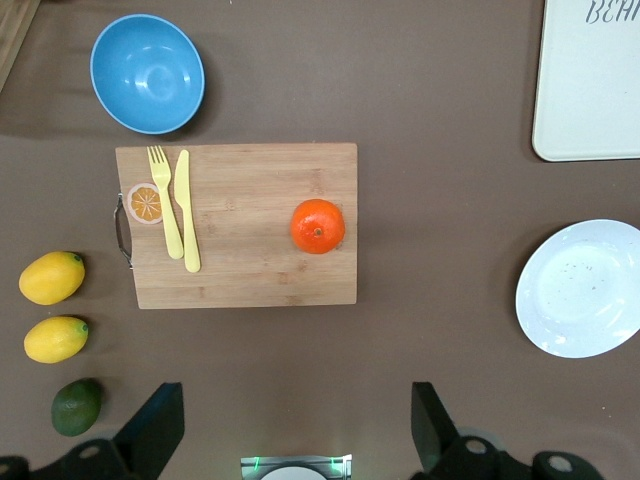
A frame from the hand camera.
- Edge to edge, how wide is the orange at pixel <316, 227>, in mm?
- about 70 mm
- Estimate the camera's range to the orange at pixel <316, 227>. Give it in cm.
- about 49.8 cm
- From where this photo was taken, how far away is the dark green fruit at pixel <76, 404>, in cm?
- about 57.2 cm
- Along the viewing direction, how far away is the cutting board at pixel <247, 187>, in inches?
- about 21.2 in
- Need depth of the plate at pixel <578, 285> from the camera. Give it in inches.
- about 23.9 in
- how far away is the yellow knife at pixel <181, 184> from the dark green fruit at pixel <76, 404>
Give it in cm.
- about 36.7 cm
